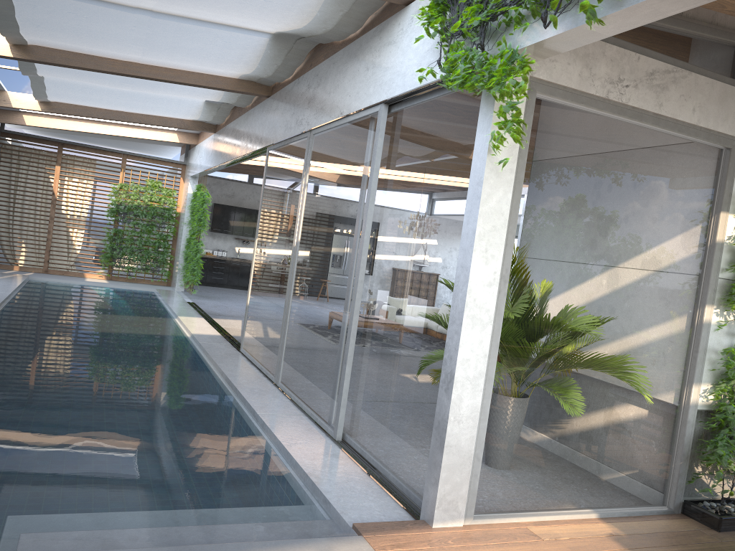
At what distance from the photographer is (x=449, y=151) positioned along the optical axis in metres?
4.16

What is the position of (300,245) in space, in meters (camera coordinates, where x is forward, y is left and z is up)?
(6.60, 0.70, 0.31)

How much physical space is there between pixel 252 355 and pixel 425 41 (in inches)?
185

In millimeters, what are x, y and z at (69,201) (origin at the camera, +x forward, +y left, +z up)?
(15007, 7014, 1735)

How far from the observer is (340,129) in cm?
588

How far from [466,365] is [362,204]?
1.98 meters

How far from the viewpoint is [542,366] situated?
3.95 m

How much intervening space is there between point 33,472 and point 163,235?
12.4 m

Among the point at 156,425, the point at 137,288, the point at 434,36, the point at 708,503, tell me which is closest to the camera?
the point at 434,36

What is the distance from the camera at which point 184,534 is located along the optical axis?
11.0ft

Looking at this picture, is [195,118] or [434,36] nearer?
[434,36]

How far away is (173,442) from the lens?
4.75 m

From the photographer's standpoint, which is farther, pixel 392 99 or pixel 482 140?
pixel 392 99

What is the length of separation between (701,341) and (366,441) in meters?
2.49

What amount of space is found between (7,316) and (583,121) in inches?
327

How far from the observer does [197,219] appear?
14.0m

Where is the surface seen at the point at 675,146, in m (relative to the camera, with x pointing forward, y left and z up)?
(4.21, -2.04, 0.86)

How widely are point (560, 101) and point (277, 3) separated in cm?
271

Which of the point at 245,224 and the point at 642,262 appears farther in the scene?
the point at 245,224

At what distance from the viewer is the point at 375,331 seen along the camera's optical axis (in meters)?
4.89

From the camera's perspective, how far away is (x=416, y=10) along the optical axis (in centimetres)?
464

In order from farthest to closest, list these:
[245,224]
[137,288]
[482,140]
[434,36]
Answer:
[245,224]
[137,288]
[434,36]
[482,140]

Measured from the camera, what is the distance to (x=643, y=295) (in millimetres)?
4221
